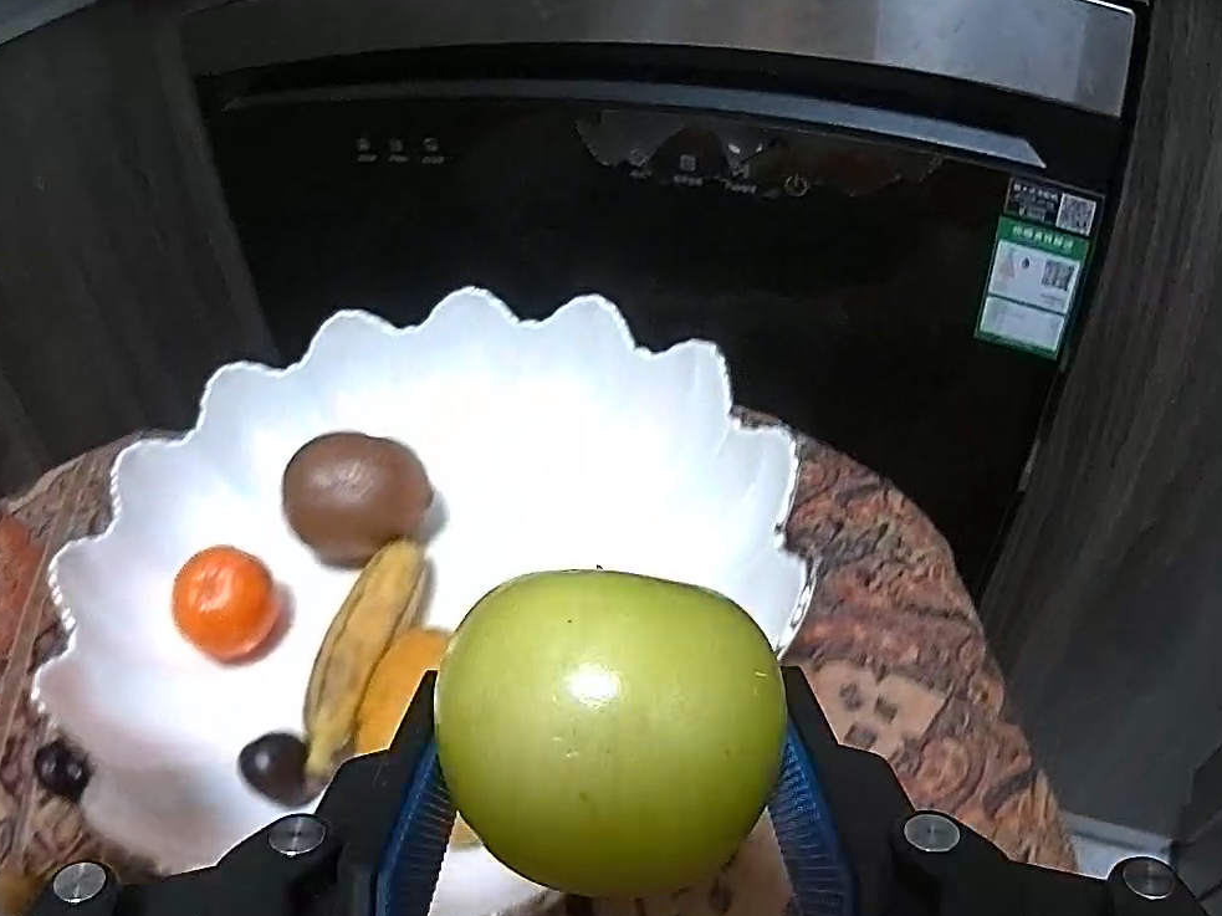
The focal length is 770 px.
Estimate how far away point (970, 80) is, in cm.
26.6
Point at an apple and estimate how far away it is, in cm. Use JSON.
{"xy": [609, 728], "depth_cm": 8.4}
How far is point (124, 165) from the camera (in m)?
0.476
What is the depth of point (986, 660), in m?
0.268
